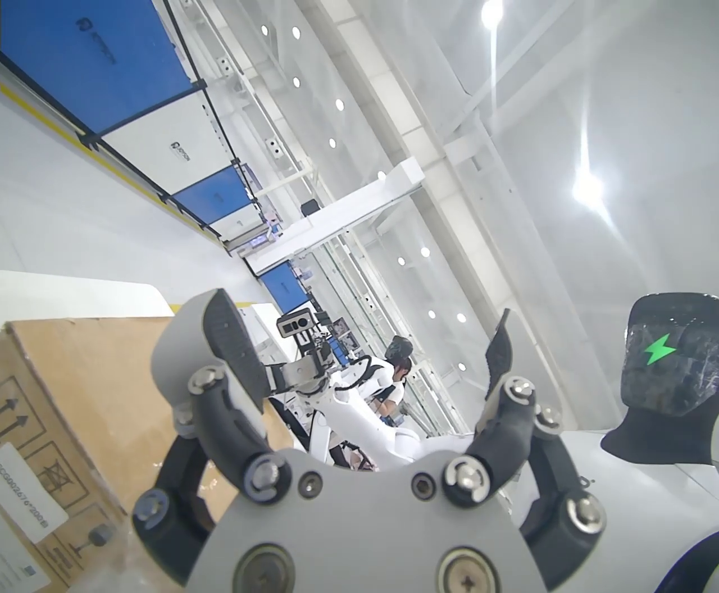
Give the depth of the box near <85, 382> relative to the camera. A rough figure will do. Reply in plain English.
The box near <85, 382> sits 15 cm from the camera.
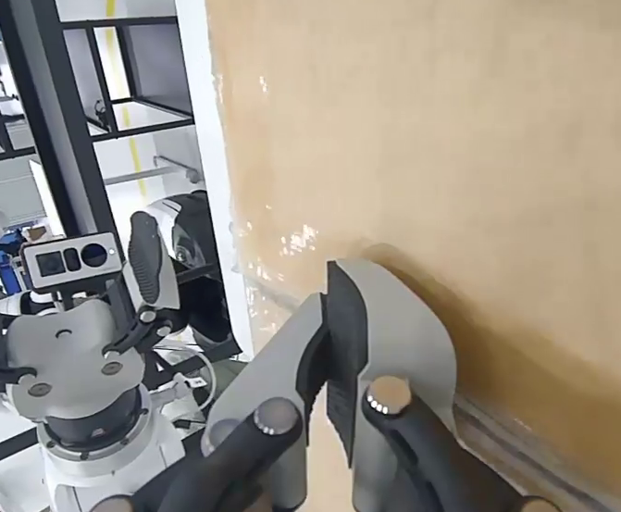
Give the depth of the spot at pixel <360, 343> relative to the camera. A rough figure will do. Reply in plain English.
The spot at pixel <360, 343> sits 10 cm from the camera.
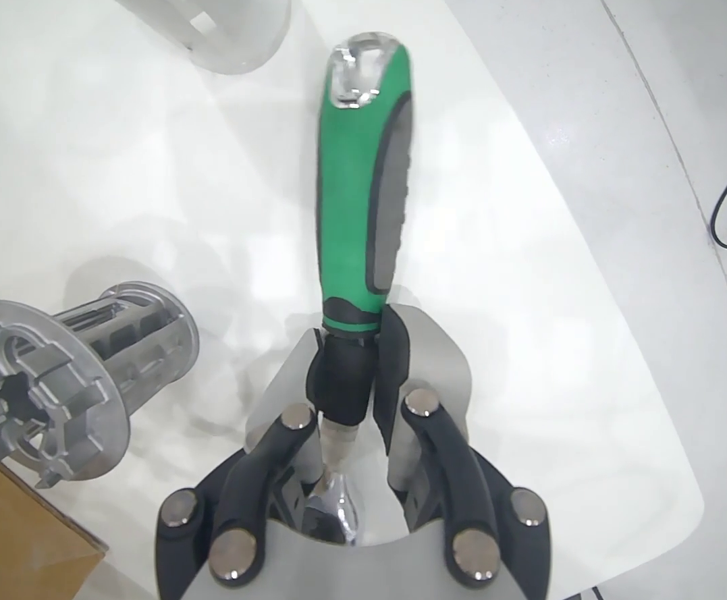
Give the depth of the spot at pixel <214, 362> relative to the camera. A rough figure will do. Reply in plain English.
The spot at pixel <214, 362> sits 14 cm from the camera.
